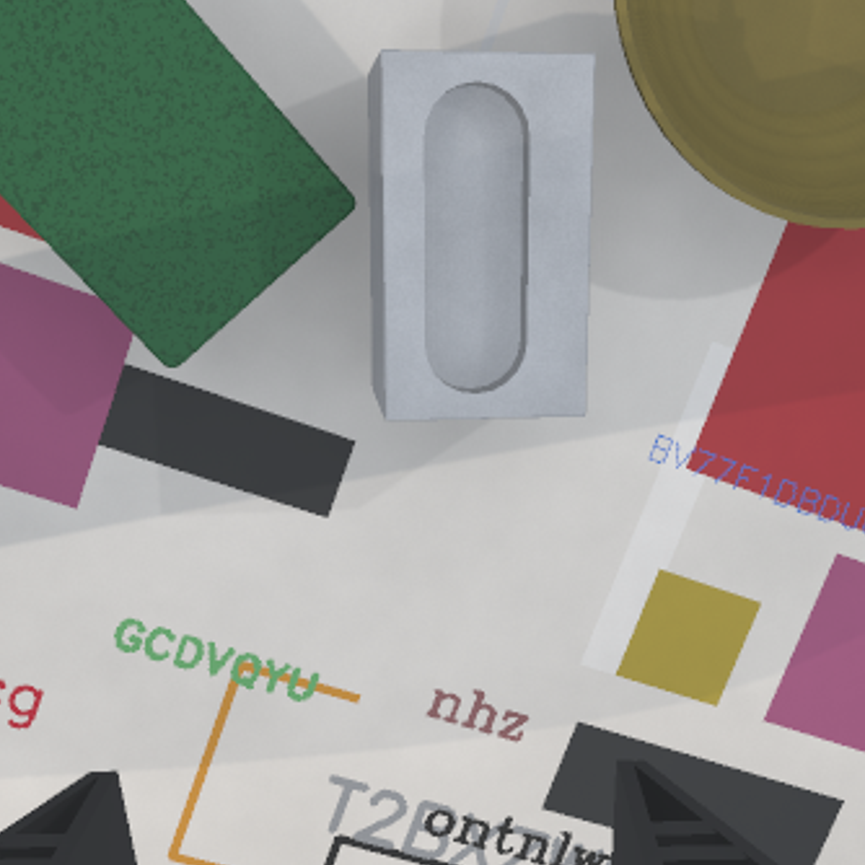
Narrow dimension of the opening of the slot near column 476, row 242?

2.7 centimeters

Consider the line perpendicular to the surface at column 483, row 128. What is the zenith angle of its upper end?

0 degrees

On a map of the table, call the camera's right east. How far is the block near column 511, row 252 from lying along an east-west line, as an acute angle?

90 degrees

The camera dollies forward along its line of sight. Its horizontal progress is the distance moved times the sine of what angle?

13 degrees

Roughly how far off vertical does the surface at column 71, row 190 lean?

90 degrees

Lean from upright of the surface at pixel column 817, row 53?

90 degrees

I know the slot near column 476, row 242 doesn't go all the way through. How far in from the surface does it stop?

0.9 centimeters

